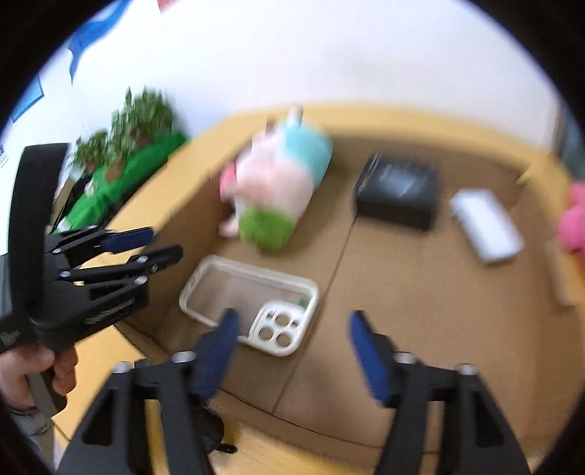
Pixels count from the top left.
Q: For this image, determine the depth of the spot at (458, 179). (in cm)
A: 25.7
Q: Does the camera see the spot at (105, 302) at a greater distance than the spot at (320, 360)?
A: No
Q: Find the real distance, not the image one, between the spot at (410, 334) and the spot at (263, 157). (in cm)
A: 23.0
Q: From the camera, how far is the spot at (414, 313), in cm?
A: 18.4
